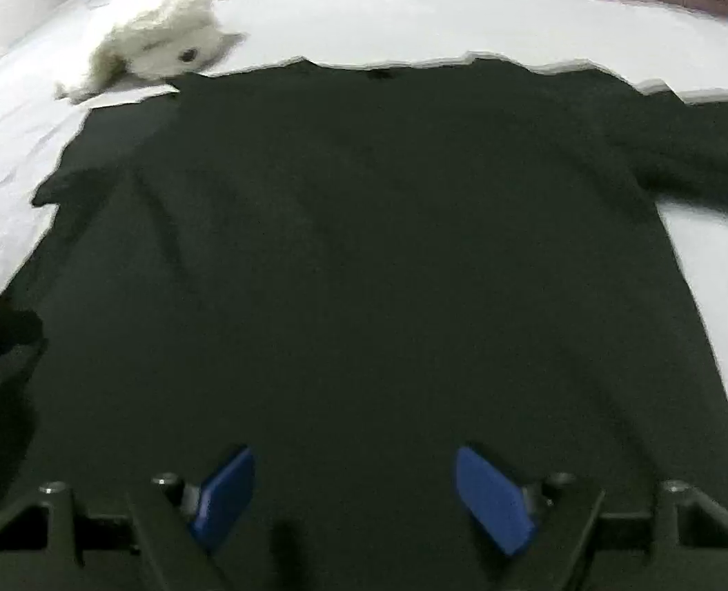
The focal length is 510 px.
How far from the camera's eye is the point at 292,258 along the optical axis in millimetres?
277

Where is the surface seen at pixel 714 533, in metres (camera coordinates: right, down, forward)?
(0.063, 0.041, 0.068)

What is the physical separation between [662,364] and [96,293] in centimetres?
30.6

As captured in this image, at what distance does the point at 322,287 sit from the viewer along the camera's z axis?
0.259m

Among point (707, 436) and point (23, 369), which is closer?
point (707, 436)

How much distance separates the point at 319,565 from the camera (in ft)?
0.540

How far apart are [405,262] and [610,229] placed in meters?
0.119

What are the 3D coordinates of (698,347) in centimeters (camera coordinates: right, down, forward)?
(15.7, 2.2, 20.1)

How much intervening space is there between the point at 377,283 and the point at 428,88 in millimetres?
234

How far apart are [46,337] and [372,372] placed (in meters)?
0.194

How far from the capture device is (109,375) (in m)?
0.234

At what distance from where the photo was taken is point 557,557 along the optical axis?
0.064m

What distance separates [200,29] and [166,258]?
0.387 meters

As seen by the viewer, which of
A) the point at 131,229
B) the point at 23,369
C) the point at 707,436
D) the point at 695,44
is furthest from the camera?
the point at 695,44

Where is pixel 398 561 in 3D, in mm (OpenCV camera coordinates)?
(12, 94, 163)

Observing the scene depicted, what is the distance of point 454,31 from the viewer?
0.531 m

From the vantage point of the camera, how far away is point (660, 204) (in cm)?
28.3

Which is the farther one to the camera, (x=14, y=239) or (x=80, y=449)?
(x=14, y=239)

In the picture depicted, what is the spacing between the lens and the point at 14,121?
570mm

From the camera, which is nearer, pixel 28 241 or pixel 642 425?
pixel 642 425

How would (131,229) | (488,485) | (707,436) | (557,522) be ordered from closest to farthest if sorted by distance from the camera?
1. (557,522)
2. (488,485)
3. (707,436)
4. (131,229)

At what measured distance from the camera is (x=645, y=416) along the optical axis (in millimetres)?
185

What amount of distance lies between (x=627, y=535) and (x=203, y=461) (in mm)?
171
